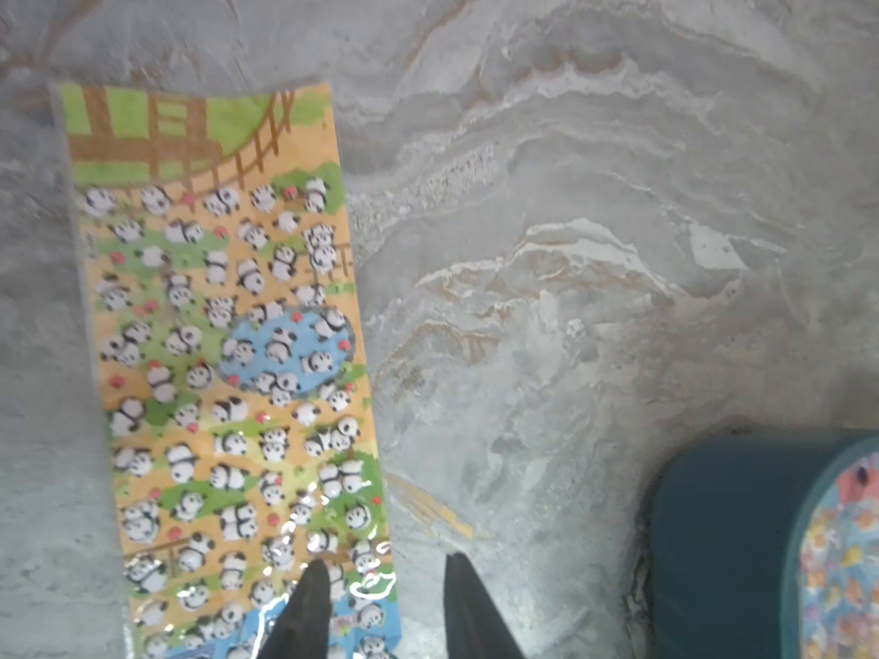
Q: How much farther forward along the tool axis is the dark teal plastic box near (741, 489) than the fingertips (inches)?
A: 2.1 inches
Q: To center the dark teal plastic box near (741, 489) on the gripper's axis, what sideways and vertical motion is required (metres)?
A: 0.133 metres right; 0.029 metres down
